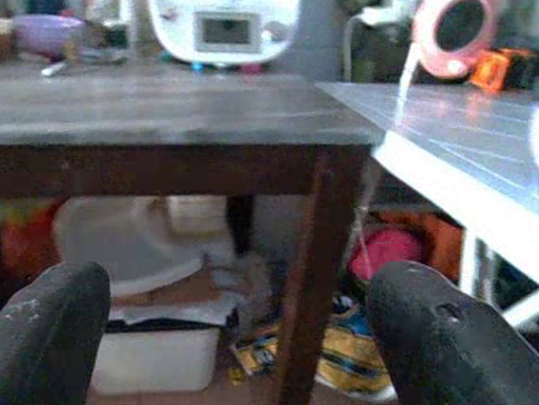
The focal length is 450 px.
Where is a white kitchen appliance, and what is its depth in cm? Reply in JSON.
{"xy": [219, 30], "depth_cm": 80.6}
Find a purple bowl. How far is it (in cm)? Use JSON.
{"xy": [43, 33], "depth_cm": 84.4}
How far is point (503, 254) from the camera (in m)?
0.348
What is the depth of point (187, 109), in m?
0.574
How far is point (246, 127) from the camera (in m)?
0.516
